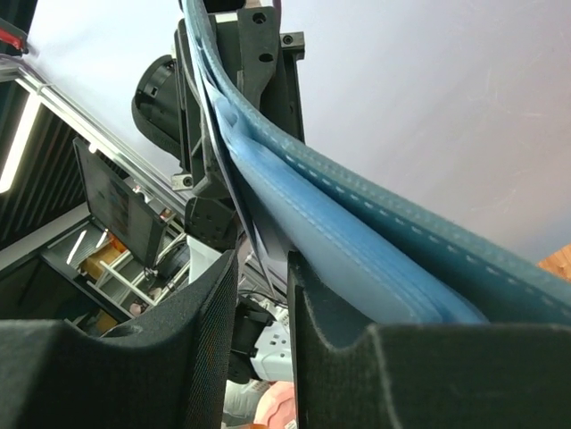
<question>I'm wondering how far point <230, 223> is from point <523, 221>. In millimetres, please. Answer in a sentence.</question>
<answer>The vector from point <523, 221> to point <230, 223> has a length of 510 millimetres.</answer>
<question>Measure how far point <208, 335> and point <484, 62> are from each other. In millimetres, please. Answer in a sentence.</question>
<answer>The estimated distance from point <484, 62> to point <208, 335> is 589 millimetres.</answer>
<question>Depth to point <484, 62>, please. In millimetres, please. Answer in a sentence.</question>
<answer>Point <484, 62> is at a depth of 537 millimetres.</answer>
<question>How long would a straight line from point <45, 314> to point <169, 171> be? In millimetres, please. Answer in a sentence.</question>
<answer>The distance from point <45, 314> to point <169, 171> is 4471 millimetres.</answer>
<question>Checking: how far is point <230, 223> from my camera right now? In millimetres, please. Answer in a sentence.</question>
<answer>In this image, the depth of point <230, 223> is roughly 338 millimetres.</answer>
